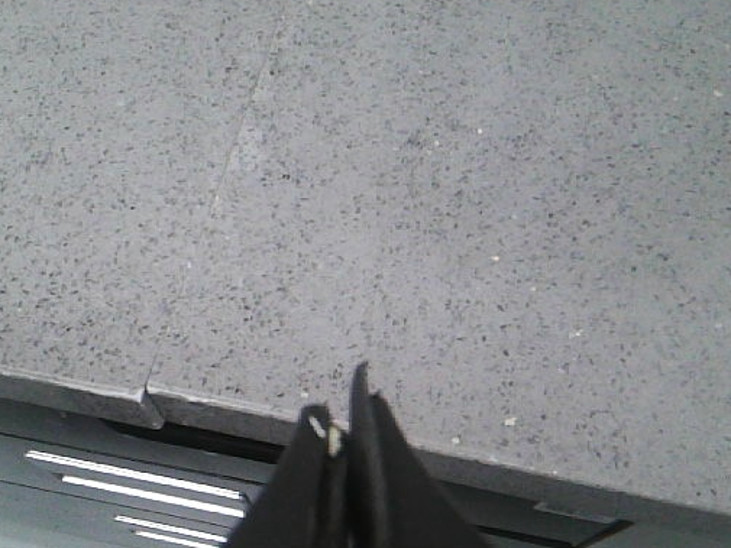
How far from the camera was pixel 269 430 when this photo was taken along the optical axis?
11.13 inches

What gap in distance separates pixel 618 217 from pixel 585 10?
134mm

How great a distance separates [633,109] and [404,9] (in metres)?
0.128

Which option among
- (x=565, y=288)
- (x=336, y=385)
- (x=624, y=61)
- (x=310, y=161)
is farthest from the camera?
(x=624, y=61)

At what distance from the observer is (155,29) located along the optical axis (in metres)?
0.369

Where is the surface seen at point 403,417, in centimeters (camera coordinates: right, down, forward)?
(1.4, 5.5, 27.4)

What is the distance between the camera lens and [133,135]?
334mm

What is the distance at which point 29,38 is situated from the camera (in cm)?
36.3

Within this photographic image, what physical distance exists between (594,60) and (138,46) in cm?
23.4

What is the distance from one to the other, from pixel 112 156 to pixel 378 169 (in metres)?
0.124

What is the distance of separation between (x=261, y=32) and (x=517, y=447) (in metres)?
0.242

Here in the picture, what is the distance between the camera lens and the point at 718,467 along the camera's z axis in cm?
27.0

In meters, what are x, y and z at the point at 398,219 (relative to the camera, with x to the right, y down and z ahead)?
(0.015, -0.024, 0.317)

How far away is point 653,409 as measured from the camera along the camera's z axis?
28.0 cm

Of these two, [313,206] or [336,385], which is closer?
[336,385]

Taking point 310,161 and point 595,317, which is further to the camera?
point 310,161

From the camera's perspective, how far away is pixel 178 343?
284 millimetres

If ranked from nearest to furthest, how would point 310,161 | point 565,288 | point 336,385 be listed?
point 336,385
point 565,288
point 310,161

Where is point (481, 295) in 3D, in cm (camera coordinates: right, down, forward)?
(4.8, 0.9, 30.1)

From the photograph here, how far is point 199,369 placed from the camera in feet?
0.916

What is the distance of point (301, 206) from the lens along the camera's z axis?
31.9cm

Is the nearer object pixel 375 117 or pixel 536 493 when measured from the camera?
pixel 536 493

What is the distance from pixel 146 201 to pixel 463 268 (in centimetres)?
14.4
